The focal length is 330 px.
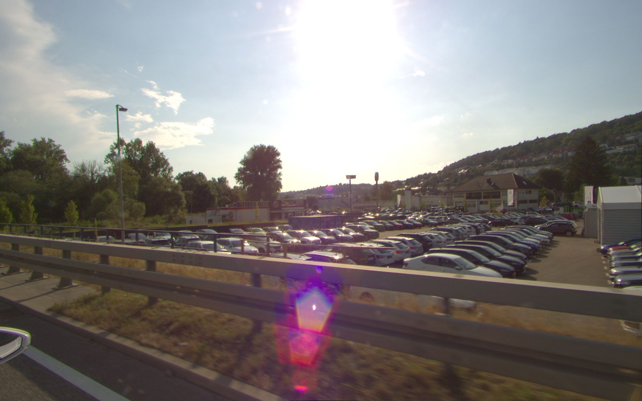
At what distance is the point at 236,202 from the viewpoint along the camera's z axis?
78.7 metres

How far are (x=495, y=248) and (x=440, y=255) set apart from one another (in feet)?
21.8

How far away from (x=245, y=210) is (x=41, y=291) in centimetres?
7244

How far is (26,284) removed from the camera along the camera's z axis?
656cm

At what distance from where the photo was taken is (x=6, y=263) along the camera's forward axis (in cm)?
678

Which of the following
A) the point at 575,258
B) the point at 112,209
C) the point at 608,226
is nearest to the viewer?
the point at 575,258

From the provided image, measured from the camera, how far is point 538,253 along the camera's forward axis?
2691cm

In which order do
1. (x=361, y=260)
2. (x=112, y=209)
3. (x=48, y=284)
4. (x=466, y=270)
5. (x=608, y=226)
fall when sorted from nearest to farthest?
(x=48, y=284) → (x=466, y=270) → (x=361, y=260) → (x=608, y=226) → (x=112, y=209)

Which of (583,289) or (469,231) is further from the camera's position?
(469,231)

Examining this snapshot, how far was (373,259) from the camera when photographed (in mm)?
18455

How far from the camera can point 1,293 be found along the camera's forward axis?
592cm

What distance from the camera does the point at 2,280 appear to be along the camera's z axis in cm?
699

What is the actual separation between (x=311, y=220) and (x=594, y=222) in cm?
3291

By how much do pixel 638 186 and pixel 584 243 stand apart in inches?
278

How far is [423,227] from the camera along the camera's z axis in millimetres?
60972

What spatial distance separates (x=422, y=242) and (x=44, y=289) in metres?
23.3

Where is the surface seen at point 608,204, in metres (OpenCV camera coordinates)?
(23.05, -0.20, 26.34)

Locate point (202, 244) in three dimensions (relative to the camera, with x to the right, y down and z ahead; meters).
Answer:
(-8.22, 2.50, 22.61)

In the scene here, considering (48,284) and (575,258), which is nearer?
(48,284)

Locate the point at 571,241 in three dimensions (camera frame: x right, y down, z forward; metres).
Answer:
(26.69, 3.60, 35.01)

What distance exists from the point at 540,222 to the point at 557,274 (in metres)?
38.3

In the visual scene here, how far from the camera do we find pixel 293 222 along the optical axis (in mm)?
45269

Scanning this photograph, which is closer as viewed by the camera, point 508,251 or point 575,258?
point 508,251
